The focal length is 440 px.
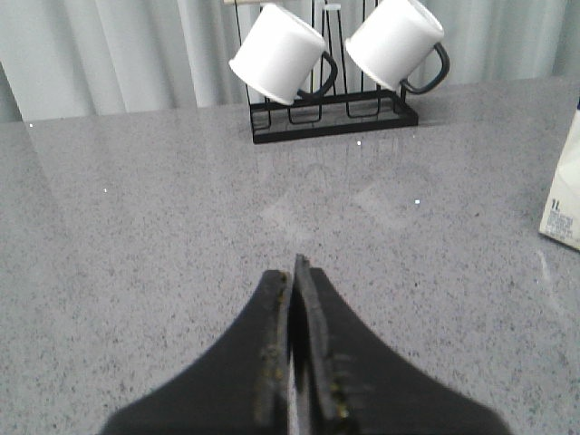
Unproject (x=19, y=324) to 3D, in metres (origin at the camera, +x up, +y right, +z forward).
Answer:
(-0.096, -0.204, 0.336)

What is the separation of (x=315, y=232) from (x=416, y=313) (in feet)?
0.41

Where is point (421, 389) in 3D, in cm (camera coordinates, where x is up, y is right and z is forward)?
(-2.8, 1.9, 6.5)

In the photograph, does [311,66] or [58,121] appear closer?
[311,66]

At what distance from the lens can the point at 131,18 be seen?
0.69 metres

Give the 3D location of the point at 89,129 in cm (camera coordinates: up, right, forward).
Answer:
(10.7, -31.6, 70.2)

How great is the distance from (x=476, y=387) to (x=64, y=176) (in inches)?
20.13

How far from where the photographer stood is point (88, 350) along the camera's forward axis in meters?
0.31

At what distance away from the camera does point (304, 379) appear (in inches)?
3.53

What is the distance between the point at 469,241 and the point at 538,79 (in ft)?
1.60

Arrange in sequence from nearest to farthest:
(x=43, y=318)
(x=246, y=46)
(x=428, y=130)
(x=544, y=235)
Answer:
(x=43, y=318)
(x=544, y=235)
(x=246, y=46)
(x=428, y=130)

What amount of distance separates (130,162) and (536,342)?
48.9 centimetres

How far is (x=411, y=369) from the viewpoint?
7.1 centimetres

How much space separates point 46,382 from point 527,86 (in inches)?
28.80

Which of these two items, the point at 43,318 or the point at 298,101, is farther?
the point at 298,101

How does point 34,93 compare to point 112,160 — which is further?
point 34,93

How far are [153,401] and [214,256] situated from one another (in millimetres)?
332

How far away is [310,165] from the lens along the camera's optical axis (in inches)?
20.85

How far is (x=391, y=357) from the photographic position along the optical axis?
75mm

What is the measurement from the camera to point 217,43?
2.365ft

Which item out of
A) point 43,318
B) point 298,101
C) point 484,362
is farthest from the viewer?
point 298,101

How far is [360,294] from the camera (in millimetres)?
334

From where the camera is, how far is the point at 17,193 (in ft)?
1.73
